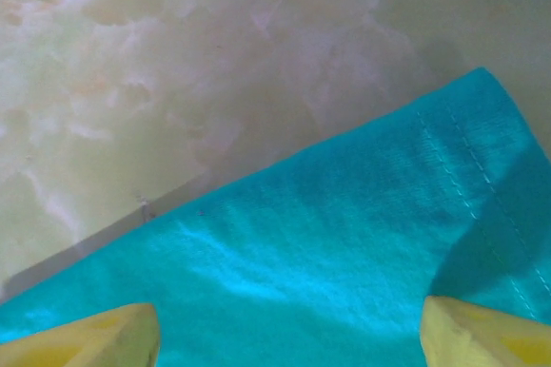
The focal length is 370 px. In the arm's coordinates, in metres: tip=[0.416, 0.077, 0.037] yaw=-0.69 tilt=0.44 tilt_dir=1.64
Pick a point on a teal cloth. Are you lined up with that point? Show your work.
Teal cloth: at (286, 281)
Where the gripper would land: (304, 293)
Gap right in the image: about -0.005 m
Gap up in the image: about 0.004 m
Image right, in the arm's axes = (cos(yaw), sin(yaw)) = (cos(-0.69), sin(-0.69)) = (0.771, -0.637)
Image up, in the arm's axes = (-sin(yaw), cos(yaw)) = (0.637, 0.771)
Move = gap right * image right + gap up * image up = -0.005 * (0.771, -0.637) + 0.004 * (0.637, 0.771) = (-0.001, 0.006) m
Target = tip + move = (0.416, 0.077) + (-0.001, 0.006) = (0.415, 0.083) m
Length of the move = sqrt((-0.001)^2 + 0.006^2) = 0.006 m
Lined up (within 0.02 m)? 0.006 < 0.02, so yes
